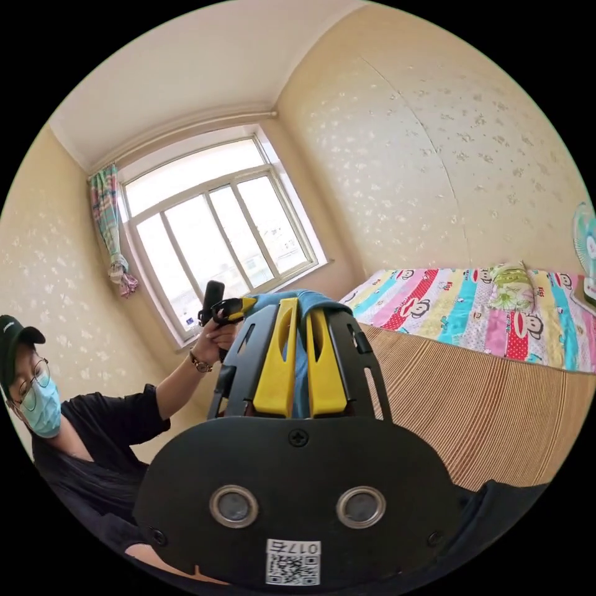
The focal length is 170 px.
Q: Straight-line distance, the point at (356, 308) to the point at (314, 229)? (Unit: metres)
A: 0.99 m
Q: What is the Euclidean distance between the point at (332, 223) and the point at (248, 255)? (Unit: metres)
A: 0.98 m
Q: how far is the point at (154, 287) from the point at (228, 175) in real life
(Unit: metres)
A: 1.37 m
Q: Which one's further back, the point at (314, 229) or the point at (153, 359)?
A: The point at (314, 229)
